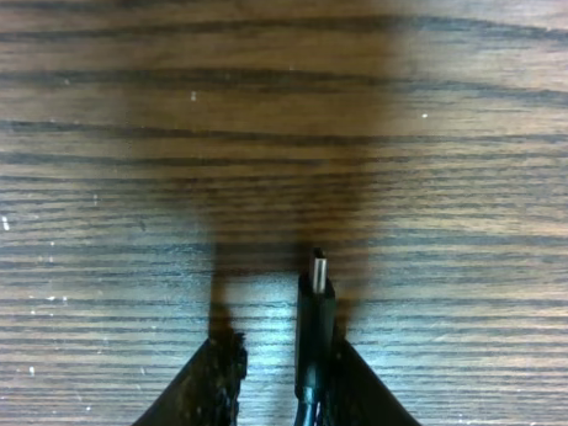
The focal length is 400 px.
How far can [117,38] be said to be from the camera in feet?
0.22

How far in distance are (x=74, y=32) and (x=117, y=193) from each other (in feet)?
0.10

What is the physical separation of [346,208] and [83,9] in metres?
0.06

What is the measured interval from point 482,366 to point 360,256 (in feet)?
0.15

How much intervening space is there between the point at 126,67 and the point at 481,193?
0.07 m

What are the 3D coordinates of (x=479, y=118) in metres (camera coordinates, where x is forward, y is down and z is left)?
(0.072, -0.017, -0.036)

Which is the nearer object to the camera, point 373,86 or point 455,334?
point 373,86

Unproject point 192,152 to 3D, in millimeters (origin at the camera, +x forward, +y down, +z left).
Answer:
(76, -12, 17)

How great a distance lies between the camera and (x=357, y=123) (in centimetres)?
7.3

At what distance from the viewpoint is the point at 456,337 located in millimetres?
96

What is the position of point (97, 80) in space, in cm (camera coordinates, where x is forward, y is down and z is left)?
(7.0, -2.3, 3.3)

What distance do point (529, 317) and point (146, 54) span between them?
0.10 m

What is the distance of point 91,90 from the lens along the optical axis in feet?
0.23

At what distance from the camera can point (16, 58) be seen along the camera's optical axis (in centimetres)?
6.8

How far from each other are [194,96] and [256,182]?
2.0 cm

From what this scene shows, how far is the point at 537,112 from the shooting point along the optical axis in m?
0.07

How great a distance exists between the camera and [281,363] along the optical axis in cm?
10.0

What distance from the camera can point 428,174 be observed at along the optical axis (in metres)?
0.08

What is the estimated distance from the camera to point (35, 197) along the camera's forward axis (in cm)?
8.0

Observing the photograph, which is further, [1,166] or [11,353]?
[11,353]
